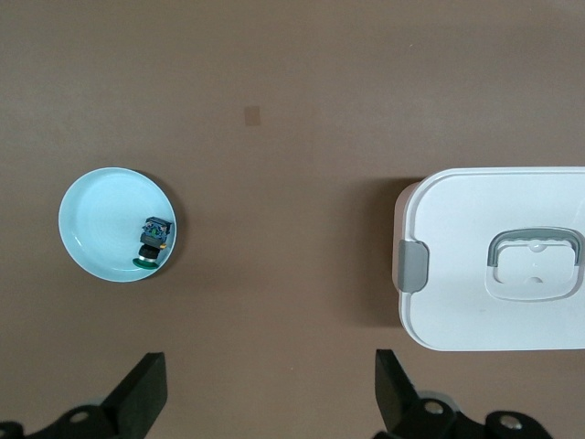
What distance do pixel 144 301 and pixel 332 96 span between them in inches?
18.09

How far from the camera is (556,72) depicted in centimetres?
54.8

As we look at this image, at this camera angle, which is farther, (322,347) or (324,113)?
(322,347)

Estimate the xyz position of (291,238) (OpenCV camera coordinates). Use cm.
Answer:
(-0.7, 2.4, 58.8)

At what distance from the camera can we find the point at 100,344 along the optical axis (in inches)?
24.23

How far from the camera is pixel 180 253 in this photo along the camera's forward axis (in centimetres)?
58.9

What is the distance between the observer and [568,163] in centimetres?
57.2

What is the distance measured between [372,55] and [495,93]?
20.5cm

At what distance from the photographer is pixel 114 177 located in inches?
22.08

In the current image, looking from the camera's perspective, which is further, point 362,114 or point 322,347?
point 322,347

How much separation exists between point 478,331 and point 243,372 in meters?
0.392

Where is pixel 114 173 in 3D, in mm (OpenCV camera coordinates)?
(-286, -79, 557)

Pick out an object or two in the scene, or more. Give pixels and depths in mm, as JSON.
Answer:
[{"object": "light-blue plate", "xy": [96, 224], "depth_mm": 577}]

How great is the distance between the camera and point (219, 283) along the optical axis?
599mm

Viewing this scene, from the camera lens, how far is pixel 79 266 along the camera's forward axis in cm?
59.1

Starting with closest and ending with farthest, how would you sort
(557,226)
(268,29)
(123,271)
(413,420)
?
(413,420)
(557,226)
(268,29)
(123,271)

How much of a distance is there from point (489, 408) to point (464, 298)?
1.118ft

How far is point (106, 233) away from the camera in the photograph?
1.903 ft
